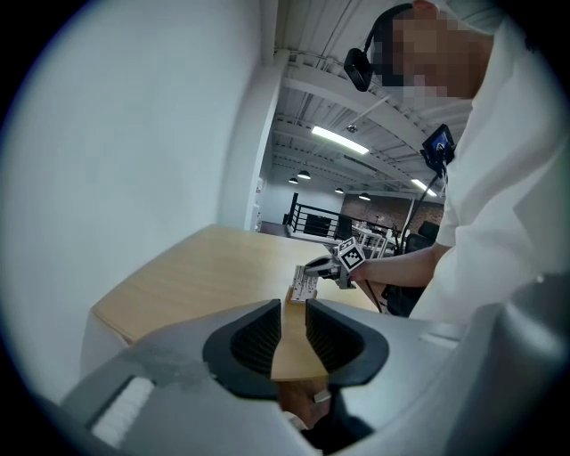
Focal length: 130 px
(1) Estimate the distance from the camera to pixel (407, 167). No need to be exact. Answer in a sentence.
Solution: That's 9 feet.
(2) What's the straight distance from pixel (354, 131) over to pixel (397, 134)? No need to be exact. Answer in a sentence.
Solution: My estimate is 2 feet.
(3) How far is pixel (397, 134) from where the picture was taken? No need to be exact. Tell me briefly.
Solution: Maybe 5 feet.
(4) Please tell me the depth of pixel (256, 144) as seen from the camera. No need to be exact. Tell me briefly.
Solution: About 4 feet.
(5) Are the camera and pixel (354, 131) separated by more than 3 feet?
Solution: yes
(6) i need the depth for pixel (316, 199)
No need to be exact. Tell me briefly.
Solution: 14 feet or so.
(7) Can you tell how far pixel (263, 238) is from the camera? No need to be exact. Answer in a sentence.
Solution: It's about 3 feet away.
(8) Find the real distance, not the image one, between pixel (407, 167) and pixel (256, 144). No need to be exact. Tell me briefly.
Solution: 13 feet
